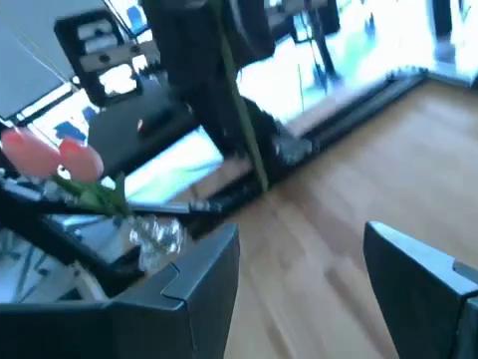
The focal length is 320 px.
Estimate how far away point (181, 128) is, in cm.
89.8
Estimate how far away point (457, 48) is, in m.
2.20
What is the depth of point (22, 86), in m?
2.47
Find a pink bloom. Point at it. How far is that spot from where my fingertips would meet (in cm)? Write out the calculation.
Where the fingertips would meet: at (309, 235), depth ≈ 10.9 cm
Pink bloom: at (31, 155), depth ≈ 26.4 cm
Ahead = object depth − fingertip depth = 26.4 − 10.9 = 15.5 cm
Right of the fingertips ≈ -21.4 cm
Down from the fingertips ≈ -3.9 cm
Straight-line distance = √(ahead² + right² + down²) = √(15.5² + (-21.4)² + (-3.9)²) = 26.7 cm
